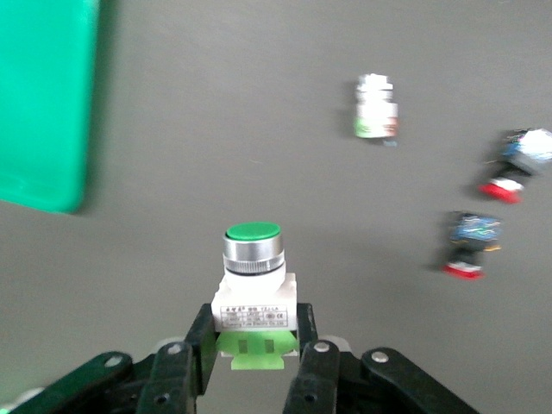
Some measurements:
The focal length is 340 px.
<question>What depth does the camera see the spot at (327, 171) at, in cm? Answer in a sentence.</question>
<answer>Relative to the camera, the spot at (327, 171) sits at a depth of 39.8cm.</answer>
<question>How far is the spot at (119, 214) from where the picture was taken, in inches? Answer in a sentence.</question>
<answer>The spot at (119, 214) sits 17.0in from the camera.</answer>
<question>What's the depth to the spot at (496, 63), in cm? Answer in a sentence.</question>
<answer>The camera is separated from the spot at (496, 63) by 35.3cm.</answer>
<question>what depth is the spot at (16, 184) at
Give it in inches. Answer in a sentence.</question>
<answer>The z-distance from the camera to the spot at (16, 184) is 16.5in.</answer>
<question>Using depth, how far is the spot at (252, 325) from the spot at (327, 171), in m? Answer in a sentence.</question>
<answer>The real-world distance between the spot at (252, 325) and the spot at (327, 171) is approximately 0.281m.</answer>
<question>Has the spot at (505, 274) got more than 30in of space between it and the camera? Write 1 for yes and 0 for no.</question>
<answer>0</answer>
